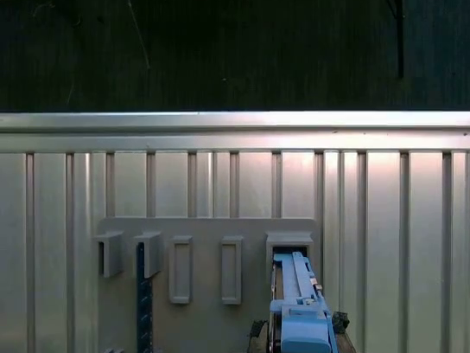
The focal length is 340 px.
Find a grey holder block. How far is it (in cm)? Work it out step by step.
Pixel: (231, 244)
Edge pixels: (231, 236), (231, 304)
Apparent size = 304 - 236 = 68 px
Actual size ≈ 6.0 cm
Depth = focal length × actual size / apparent size = 340 × 6.0 / 68 = 30.0 cm
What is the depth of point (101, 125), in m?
0.32
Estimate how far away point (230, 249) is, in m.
0.31
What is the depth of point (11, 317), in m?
0.33
